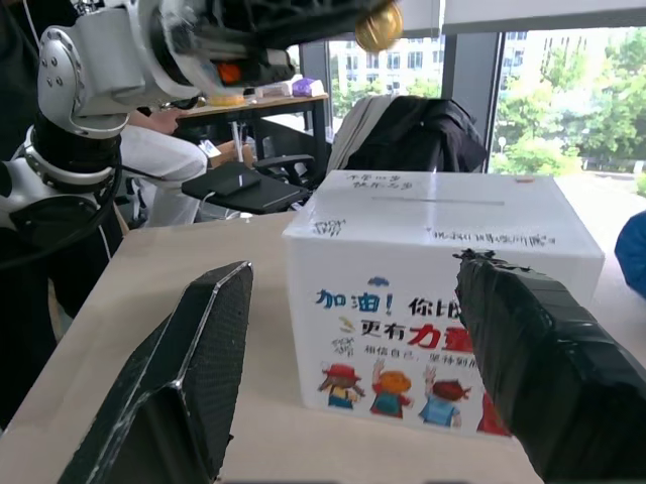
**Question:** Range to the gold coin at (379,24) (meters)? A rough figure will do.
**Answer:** ~0.19 meters.

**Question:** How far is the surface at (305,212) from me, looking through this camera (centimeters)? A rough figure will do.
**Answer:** ~26 centimeters.

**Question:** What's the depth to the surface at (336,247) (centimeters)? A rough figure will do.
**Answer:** ~22 centimeters.

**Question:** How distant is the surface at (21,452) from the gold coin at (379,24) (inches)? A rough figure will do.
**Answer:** ~14 inches.

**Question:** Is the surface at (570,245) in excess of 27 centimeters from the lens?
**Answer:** No.

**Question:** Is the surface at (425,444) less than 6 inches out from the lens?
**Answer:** No.

